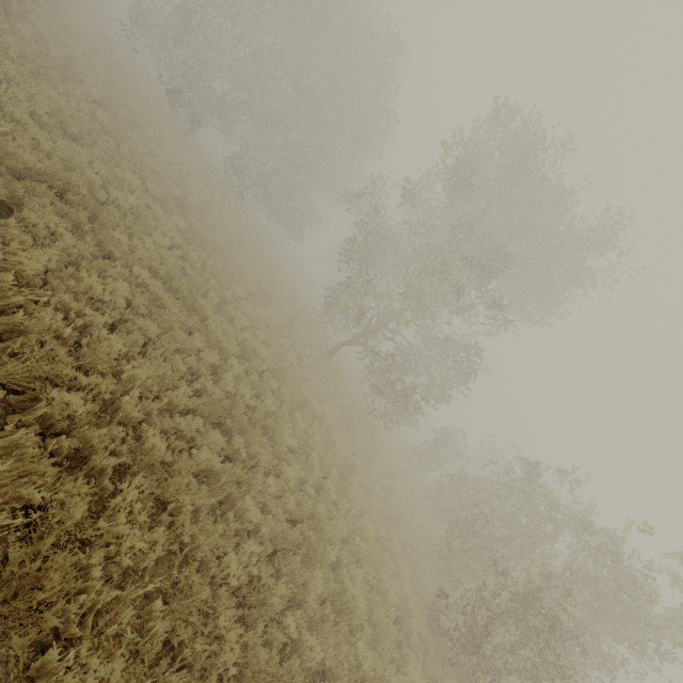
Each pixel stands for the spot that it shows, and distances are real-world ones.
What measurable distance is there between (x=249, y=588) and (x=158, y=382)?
3.85 meters

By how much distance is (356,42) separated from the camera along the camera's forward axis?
76.6 feet

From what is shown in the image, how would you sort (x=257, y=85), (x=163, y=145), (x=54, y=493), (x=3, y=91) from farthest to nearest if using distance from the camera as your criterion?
(x=257, y=85) → (x=163, y=145) → (x=3, y=91) → (x=54, y=493)

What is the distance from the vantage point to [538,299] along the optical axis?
17.9m

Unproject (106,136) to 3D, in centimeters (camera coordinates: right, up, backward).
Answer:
(-819, 715, -1188)

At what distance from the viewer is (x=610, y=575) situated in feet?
38.7

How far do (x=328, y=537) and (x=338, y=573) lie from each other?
3.10 feet

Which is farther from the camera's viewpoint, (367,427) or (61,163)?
(367,427)

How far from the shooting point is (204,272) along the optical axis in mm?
12492

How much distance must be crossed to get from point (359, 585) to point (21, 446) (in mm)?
7273

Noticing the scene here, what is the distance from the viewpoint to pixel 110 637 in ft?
12.1

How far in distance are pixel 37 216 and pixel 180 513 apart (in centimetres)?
590

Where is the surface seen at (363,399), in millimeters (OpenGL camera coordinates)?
(1506, -4005, -23516)

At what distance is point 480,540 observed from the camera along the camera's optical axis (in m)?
14.0

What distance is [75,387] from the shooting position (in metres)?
5.00

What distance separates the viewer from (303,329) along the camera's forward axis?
20.4 m

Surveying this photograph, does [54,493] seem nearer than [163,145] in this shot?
Yes

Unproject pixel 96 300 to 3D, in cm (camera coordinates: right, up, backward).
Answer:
(-474, 80, -661)

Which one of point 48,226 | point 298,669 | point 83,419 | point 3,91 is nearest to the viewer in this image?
point 83,419

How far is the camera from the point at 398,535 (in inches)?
478

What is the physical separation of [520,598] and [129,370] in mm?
11656

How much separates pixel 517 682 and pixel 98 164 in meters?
23.5

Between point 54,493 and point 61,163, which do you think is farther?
point 61,163
